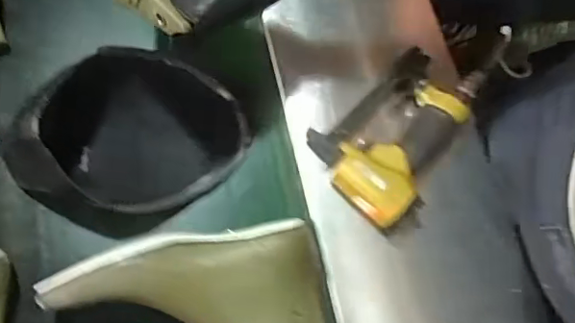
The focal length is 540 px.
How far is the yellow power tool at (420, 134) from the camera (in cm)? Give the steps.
Edges: (350, 206), (487, 69)
Physical size across the view ≈ 22.3 cm
Size in pixels = √((487 - 350)² + (206 - 69)²) = 194 px
Depth = focal length × physical size / size in pixels = 540 × 22.3 / 194 = 62.1 cm
